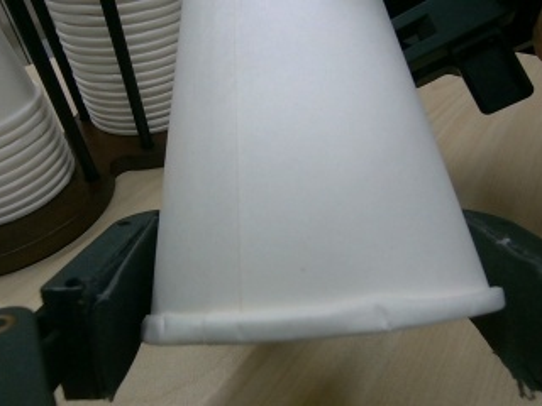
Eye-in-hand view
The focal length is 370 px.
For pixel x=119, y=313 versus pixel x=407, y=389, closer to the camera is pixel x=119, y=313.
The image puts pixel x=434, y=241 at a depth of 6.2 cm.
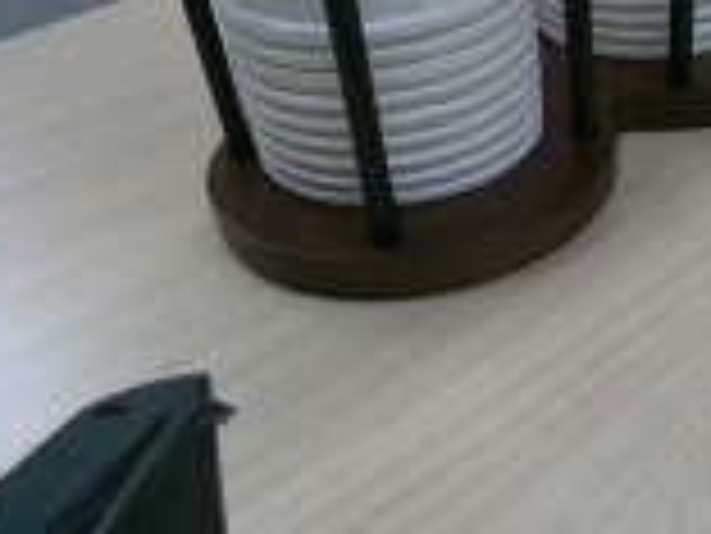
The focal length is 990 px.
For pixel x=590, y=435 versus pixel x=257, y=130, closer to the camera is pixel x=590, y=435.
The image puts pixel x=603, y=513 at a depth of 16.4 cm.
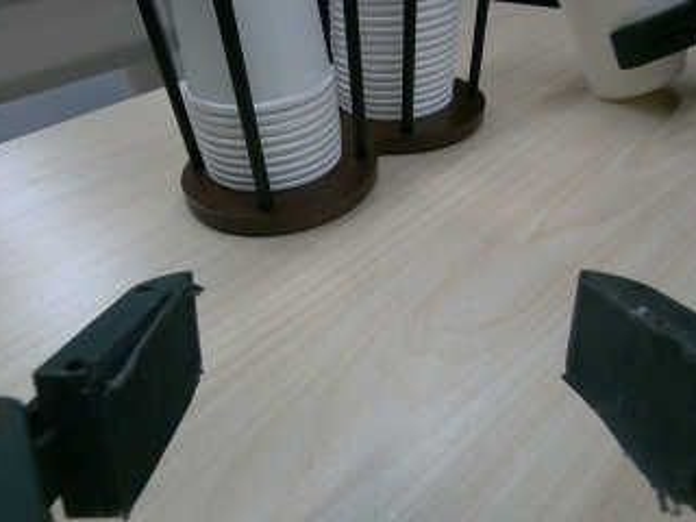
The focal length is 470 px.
For pixel x=566, y=294 versus pixel x=490, y=170, closer to the camera is pixel x=566, y=294.
The image puts pixel x=379, y=235 at a depth of 21.6 cm.
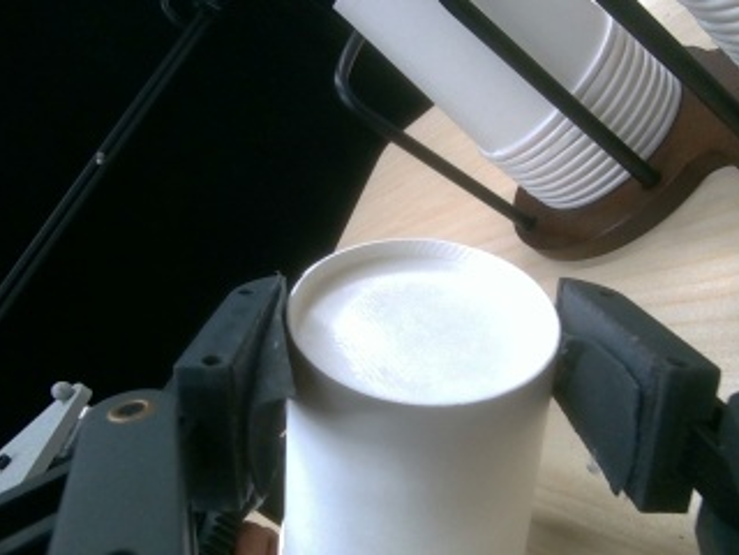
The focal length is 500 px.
For pixel x=296, y=230 versus pixel x=299, y=477, closer to the camera is pixel x=299, y=477.
The image puts pixel x=564, y=149 at a depth of 19.6 cm.
